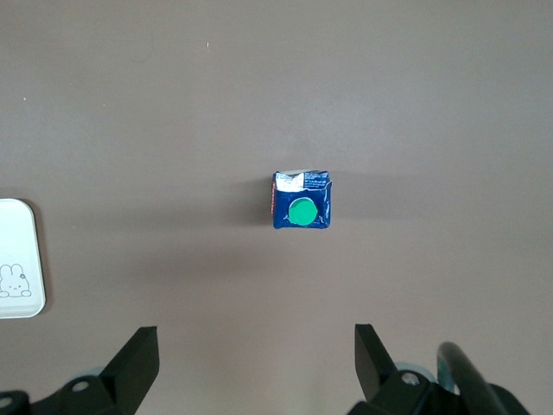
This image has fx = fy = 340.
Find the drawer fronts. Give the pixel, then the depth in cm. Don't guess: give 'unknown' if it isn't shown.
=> unknown
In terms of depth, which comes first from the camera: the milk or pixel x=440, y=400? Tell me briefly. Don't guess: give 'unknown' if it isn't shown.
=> Going with pixel x=440, y=400.
